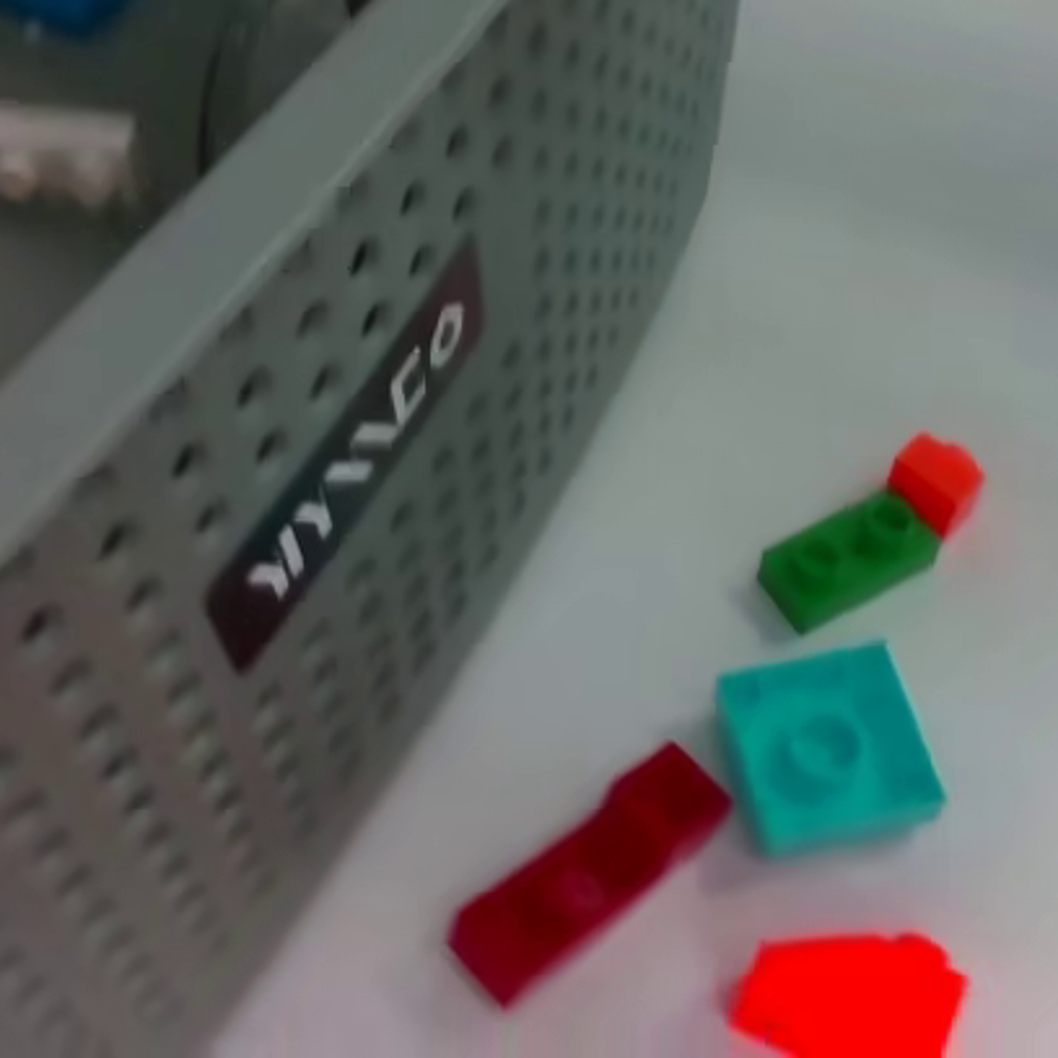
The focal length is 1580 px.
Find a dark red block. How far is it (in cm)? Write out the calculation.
Location: (589, 872)
Opposite edges: (468, 971), (707, 776)
Apparent span = sqrt((707 - 468)^2 + (971 - 776)^2) = 308 px
Actual span ≈ 5.0 cm
Depth = focal length * actual span / apparent span = 1580 * 5.0 / 308 = 25.6 cm
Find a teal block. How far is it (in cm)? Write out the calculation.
Location: (828, 745)
Opposite edges: (729, 775), (918, 728)
Apparent span = sqrt((918 - 729)^2 + (775 - 728)^2) = 195 px
Actual span ≈ 3.4 cm
Depth = focal length * actual span / apparent span = 1580 * 3.4 / 195 = 27.5 cm
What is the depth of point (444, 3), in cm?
15.4
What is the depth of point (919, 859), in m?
0.271
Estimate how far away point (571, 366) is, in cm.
26.3
